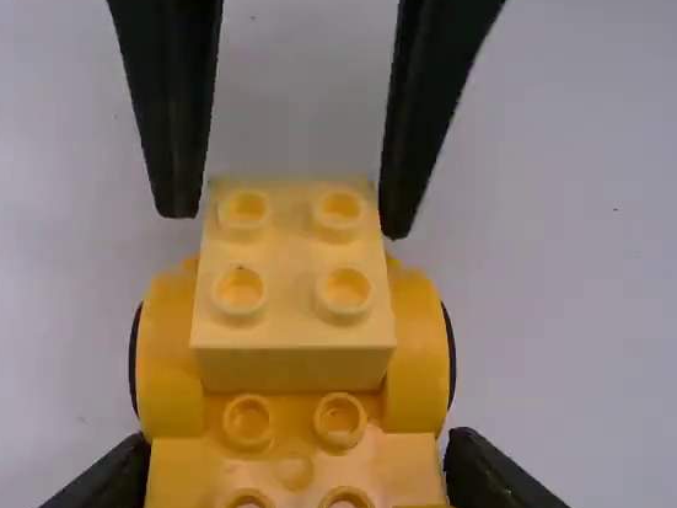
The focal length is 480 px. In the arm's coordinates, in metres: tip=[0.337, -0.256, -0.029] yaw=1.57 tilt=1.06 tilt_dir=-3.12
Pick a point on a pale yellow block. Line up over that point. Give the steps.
Pale yellow block: pixel (290, 255)
Where the gripper would land: (301, 458)
Offset right in the image ≈ -0.001 m
Offset up in the image ≈ 0.026 m
Image right, in the arm's axes = (cos(yaw), sin(yaw)) = (cos(1.57), sin(1.57)) = (0.001, 1.000)
Image up, in the arm's axes = (-sin(yaw), cos(yaw)) = (-1.000, 0.001)
Move = offset right · image right + offset up · image up = -0.001 · (0.001, 1.000) + 0.026 · (-1.000, 0.001) = (-0.026, -0.001) m
Goal = tip + move = (0.337, -0.256) + (-0.026, -0.001) = (0.311, -0.257) m
Distance to move = √((-0.026)² + (-0.001)²) = 0.026 m
Lined up before the move (within 0.02 m)? 0.026 ≥ 0.02, so no
